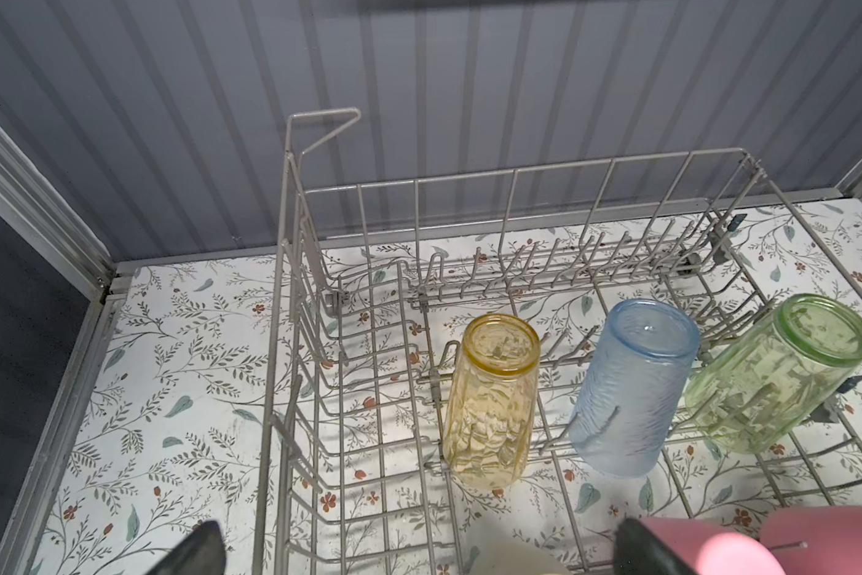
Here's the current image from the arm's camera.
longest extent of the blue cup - 6.1 in
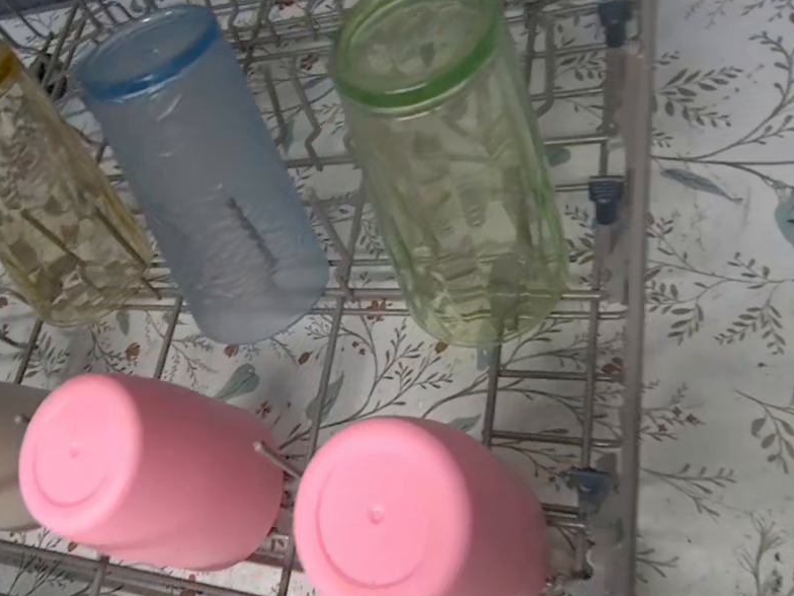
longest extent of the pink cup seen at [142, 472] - 4.4 in
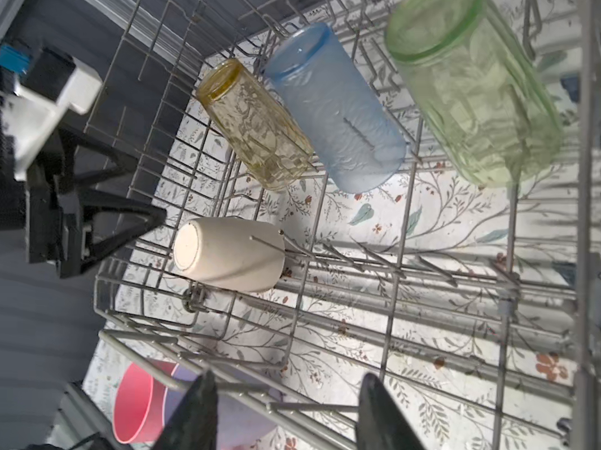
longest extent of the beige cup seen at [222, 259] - 4.6 in
